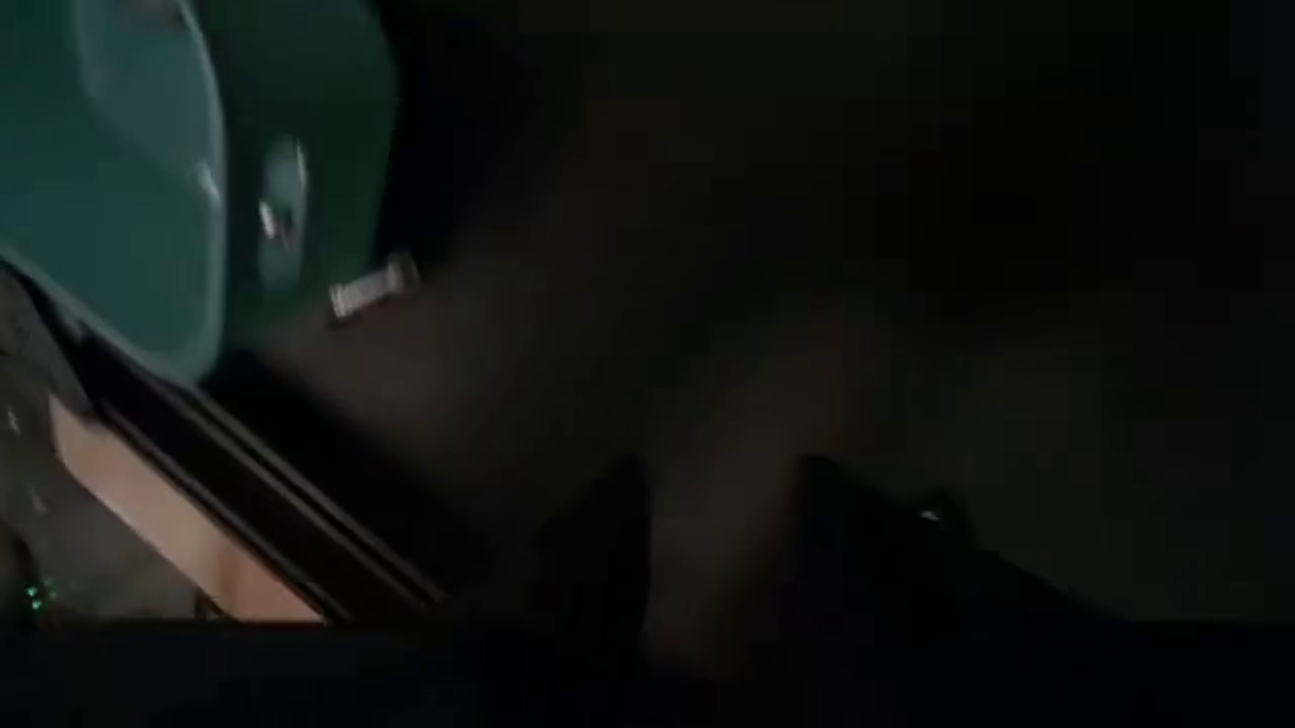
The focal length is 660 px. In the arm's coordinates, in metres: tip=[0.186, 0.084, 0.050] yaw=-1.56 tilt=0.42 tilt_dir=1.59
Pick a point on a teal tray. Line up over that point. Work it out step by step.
Teal tray: pixel (122, 183)
Spot straight below the gripper: (797, 366)
Gap right in the image: about -0.229 m
Gap up in the image: about 0.039 m
Image right, in the arm's axes = (cos(yaw), sin(yaw)) = (cos(-1.56), sin(-1.56)) = (0.011, -1.000)
Image up, in the arm's axes = (-sin(yaw), cos(yaw)) = (1.000, 0.011)
Move = gap right * image right + gap up * image up = -0.229 * (0.011, -1.000) + 0.039 * (1.000, 0.011) = (0.036, 0.229) m
New position = tip + move = (0.186, 0.084) + (0.036, 0.229) = (0.222, 0.313) m
Distance to move = sqrt(0.036^2 + 0.229^2) = 0.232 m
Already lined up (within 0.02 m)? 0.232 >= 0.02, so no
